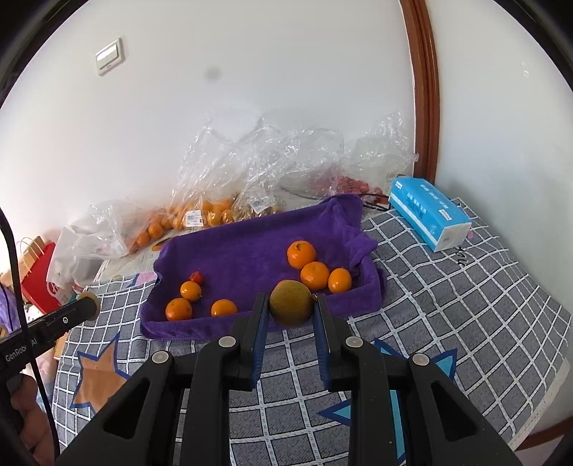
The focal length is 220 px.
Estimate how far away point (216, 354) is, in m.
0.069
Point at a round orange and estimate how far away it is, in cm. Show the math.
Position in the image: (315, 274)
Endpoints: (300, 276), (328, 276)
Apparent span = 328 - 300 = 28 px
Actual span ~ 3.8 cm
Distance from the camera = focal length * actual span / apparent span = 220 * 3.8 / 28 = 29.9 cm
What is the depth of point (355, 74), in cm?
41.1
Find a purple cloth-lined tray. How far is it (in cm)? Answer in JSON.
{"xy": [241, 257], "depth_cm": 37.5}
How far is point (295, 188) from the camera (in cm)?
43.4
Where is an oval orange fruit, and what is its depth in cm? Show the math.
Position in the image: (339, 280)
Endpoints: (328, 280), (351, 280)
Apparent span = 351 - 328 = 23 px
Actual span ~ 3.0 cm
Distance from the camera = focal length * actual span / apparent span = 220 * 3.0 / 23 = 28.7 cm
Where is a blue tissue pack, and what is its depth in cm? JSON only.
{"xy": [436, 219], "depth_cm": 28.8}
